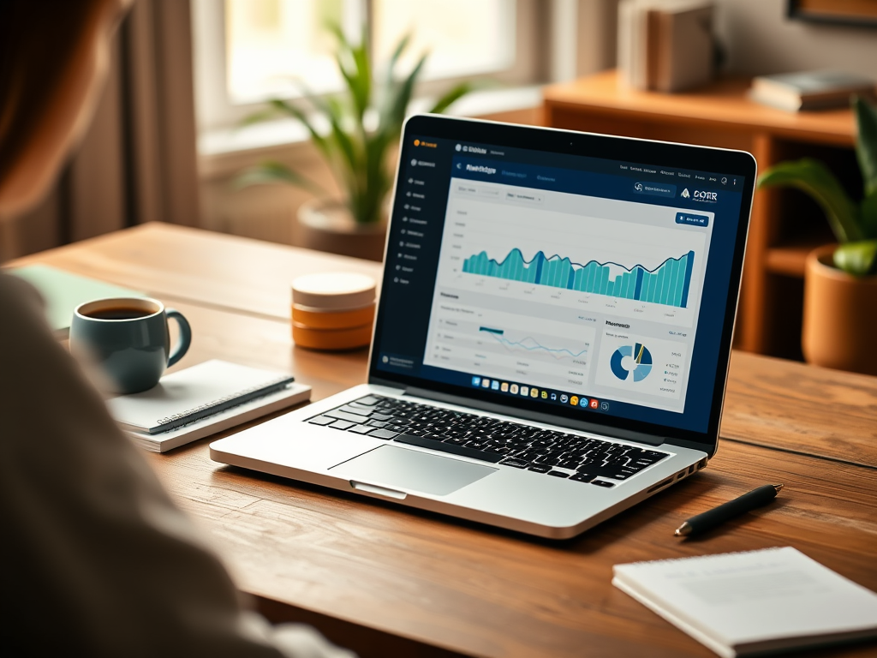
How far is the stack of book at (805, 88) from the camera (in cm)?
352.1
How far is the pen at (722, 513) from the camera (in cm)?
163.0
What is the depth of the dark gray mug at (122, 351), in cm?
181.0
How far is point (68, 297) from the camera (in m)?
2.087
